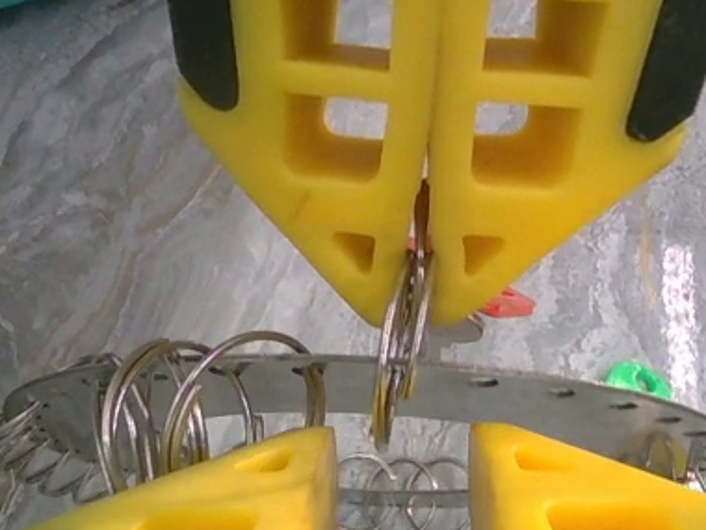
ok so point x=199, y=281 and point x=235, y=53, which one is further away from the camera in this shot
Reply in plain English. Point x=199, y=281.
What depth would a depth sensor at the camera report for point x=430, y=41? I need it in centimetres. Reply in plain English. Estimated at 6.7 cm.
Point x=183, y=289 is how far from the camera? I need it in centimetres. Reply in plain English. The depth is 24.9 cm.
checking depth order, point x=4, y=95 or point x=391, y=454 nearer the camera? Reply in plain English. Point x=391, y=454 is in front.
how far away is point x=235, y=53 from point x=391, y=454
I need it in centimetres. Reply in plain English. About 17.6 cm.
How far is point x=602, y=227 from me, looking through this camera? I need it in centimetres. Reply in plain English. 25.3 cm, roughly.
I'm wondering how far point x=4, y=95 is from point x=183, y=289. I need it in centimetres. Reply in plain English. 11.1 cm or so.
